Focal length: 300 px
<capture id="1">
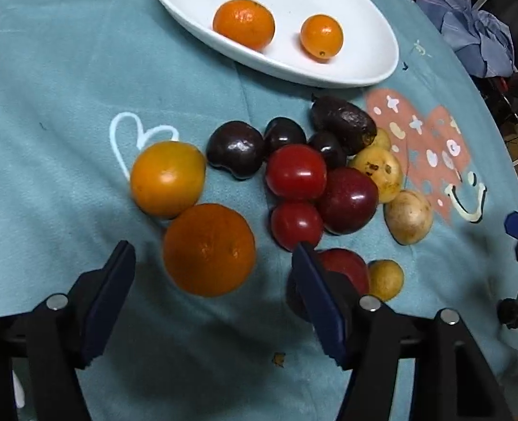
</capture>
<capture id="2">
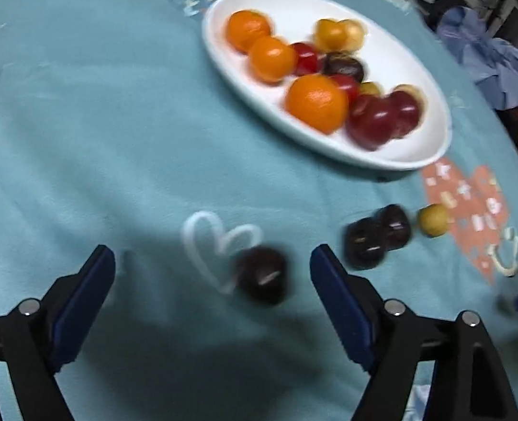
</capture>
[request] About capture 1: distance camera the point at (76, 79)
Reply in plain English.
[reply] Somewhere near 15.3 cm.
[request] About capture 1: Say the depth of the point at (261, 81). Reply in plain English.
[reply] The depth is 20.2 cm.
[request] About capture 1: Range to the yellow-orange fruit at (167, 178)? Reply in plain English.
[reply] Close to 12.8 cm.
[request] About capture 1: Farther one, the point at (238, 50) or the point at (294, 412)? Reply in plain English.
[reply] That would be the point at (238, 50).
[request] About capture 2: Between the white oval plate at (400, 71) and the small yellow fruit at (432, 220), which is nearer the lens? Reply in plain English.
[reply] The small yellow fruit, by the look of it.
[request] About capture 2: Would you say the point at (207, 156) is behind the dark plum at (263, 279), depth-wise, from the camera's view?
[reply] Yes
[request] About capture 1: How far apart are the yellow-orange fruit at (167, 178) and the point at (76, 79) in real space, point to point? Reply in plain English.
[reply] That's roughly 10.7 cm.
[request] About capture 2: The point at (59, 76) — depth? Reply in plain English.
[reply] Around 17.0 cm.
